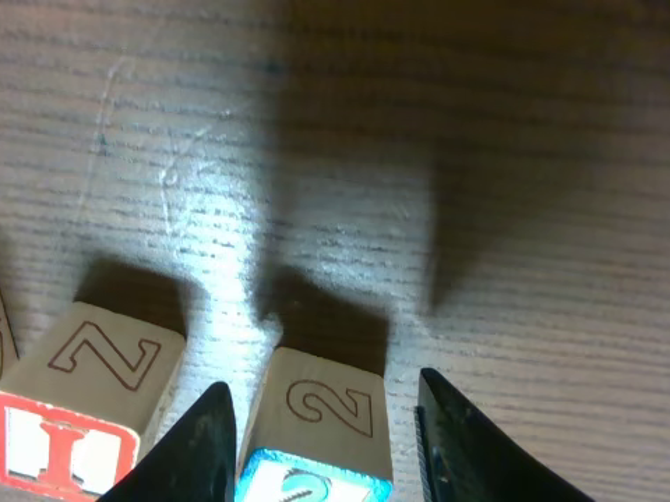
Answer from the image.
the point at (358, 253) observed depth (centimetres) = 9.9
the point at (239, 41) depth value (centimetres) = 8.0
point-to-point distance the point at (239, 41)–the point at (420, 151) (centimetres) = 3.9
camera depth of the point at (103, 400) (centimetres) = 8.8
